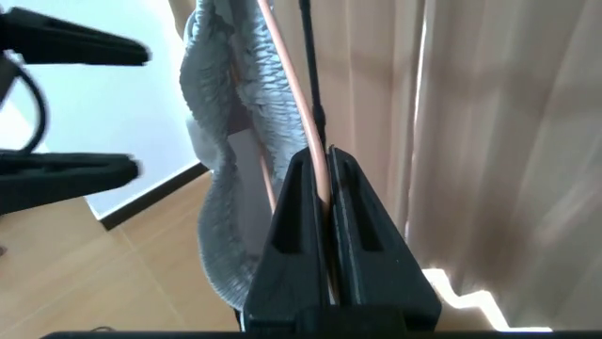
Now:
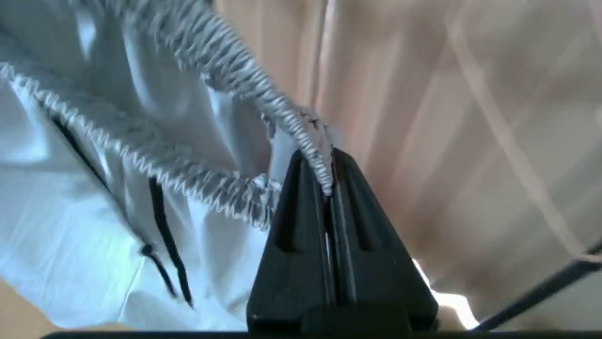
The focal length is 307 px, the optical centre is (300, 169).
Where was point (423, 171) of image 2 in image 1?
[544, 226]
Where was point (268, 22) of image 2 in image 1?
[360, 98]
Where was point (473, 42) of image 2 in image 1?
[584, 91]
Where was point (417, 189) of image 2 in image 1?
[539, 246]
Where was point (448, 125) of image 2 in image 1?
[568, 176]
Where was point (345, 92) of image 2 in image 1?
[442, 152]
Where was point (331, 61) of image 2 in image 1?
[424, 125]
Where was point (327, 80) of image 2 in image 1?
[422, 142]
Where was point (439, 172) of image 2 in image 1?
[566, 227]
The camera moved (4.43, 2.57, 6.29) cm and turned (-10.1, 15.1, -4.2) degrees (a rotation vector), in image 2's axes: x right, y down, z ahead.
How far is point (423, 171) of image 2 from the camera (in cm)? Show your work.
Same point in image 1: (544, 226)
Lens distortion: small
Without the rotation = (544, 226) rotated by (10.1, -15.1, 4.2) degrees = (428, 179)
Disparity in y = 179 - 171 = 8 px, too small to triangulate
Depth ~ 84.9 cm
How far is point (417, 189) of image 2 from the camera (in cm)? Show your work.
Same point in image 1: (539, 246)
Lens distortion: small
Without the rotation = (539, 246) rotated by (10.1, -15.1, 4.2) degrees = (421, 195)
Disparity in y = 195 - 189 = 6 px, too small to triangulate
Depth ~ 90.7 cm
